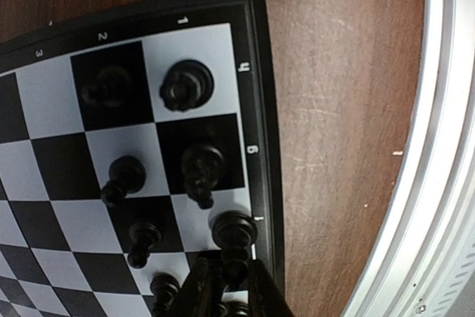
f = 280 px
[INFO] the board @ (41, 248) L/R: left
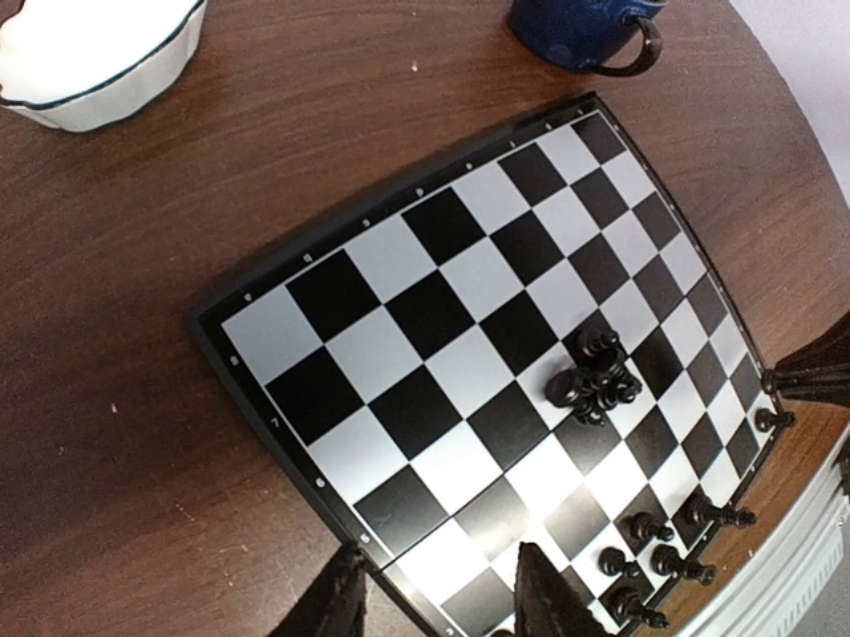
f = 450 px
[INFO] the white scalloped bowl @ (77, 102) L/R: left
